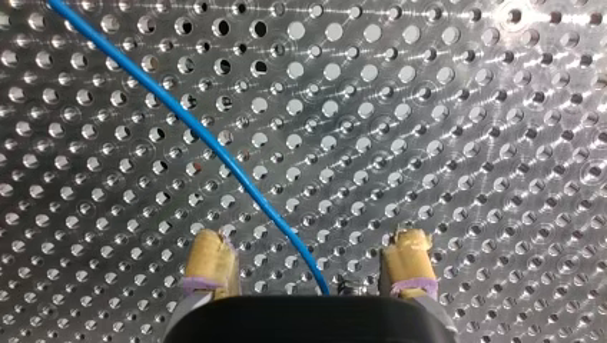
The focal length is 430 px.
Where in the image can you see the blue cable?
[186, 116]

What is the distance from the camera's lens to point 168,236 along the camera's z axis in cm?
27.4

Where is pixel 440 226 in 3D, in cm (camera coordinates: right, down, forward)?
(8.3, 2.6, 26.4)

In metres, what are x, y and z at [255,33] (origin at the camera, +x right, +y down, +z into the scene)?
(-0.026, -0.080, 0.230)

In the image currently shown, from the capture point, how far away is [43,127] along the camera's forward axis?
25.4 cm

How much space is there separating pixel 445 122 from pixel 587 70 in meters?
0.075

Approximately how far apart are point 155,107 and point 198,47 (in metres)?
0.043

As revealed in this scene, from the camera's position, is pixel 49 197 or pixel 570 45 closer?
pixel 570 45

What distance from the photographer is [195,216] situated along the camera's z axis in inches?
10.57

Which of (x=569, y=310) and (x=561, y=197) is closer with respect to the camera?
(x=561, y=197)

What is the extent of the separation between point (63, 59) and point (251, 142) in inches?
4.42

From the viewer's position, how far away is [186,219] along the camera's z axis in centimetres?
27.0

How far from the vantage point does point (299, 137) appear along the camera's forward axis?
0.247 metres

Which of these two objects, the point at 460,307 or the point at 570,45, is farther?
the point at 460,307

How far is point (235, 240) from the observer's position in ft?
0.894

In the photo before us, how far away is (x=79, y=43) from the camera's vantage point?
23.6 cm

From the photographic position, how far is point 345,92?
23.7 cm

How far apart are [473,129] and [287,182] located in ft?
0.358
